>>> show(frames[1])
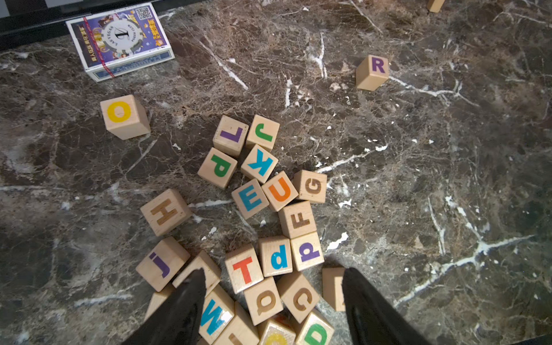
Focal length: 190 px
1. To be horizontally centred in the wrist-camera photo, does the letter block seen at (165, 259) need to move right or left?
right
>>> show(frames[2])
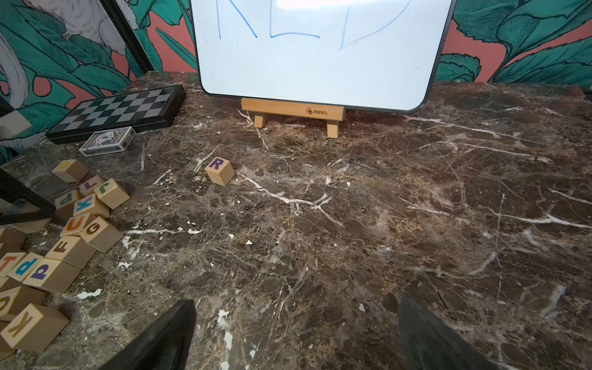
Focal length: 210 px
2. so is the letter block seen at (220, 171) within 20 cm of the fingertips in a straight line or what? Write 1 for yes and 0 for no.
0
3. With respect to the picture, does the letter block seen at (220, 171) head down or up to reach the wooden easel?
up
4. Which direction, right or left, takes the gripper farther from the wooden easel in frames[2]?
right
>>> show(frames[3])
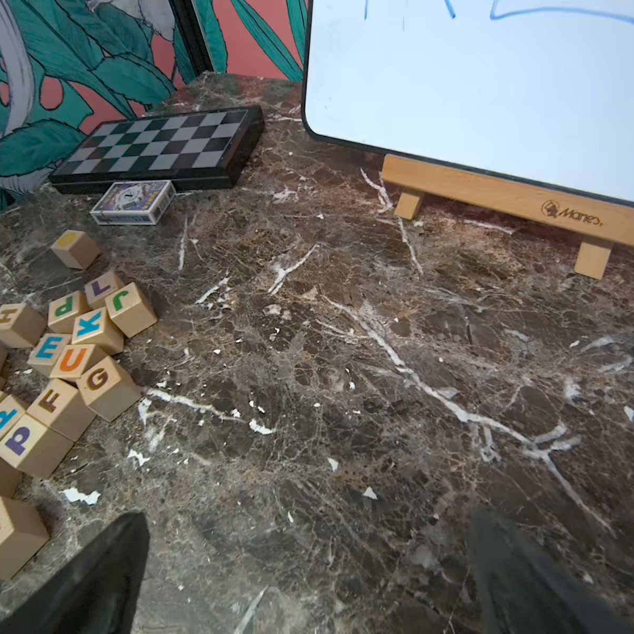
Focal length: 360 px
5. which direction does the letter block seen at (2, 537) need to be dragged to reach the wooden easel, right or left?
right
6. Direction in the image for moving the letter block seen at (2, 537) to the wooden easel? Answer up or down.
up
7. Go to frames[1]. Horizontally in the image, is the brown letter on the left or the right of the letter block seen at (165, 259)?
right
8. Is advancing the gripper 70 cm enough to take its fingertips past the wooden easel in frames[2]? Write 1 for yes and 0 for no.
1
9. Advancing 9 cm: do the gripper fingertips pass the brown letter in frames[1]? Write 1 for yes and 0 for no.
1
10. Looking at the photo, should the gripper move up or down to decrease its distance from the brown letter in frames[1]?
down
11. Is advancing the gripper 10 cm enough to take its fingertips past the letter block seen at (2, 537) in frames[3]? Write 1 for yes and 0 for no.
1
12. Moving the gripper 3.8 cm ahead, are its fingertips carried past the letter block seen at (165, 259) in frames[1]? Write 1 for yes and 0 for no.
0
